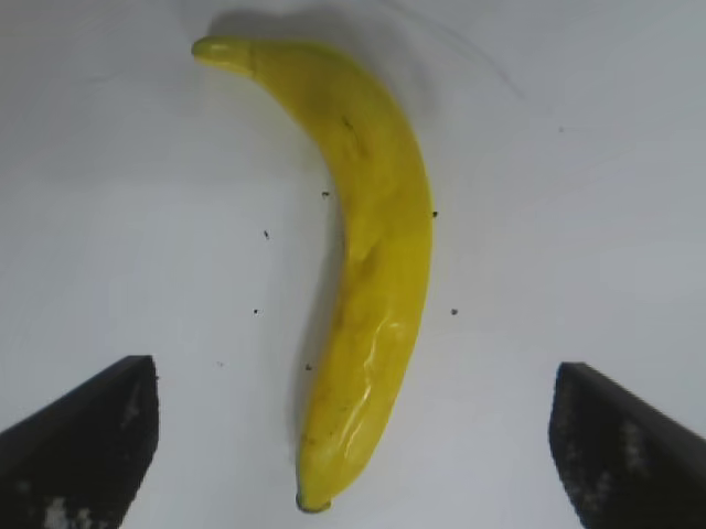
(1) Please verify whether the lens is less than 14 cm from point (585,273). True or false?
Solution: false
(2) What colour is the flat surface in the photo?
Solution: The surface is a pale greyish white.
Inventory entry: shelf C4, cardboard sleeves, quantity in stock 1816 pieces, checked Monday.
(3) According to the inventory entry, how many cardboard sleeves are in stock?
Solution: There are 1816 pieces in stock.
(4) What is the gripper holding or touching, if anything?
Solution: Nothing that can be seen.
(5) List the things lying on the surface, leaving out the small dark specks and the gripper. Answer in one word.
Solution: Banana
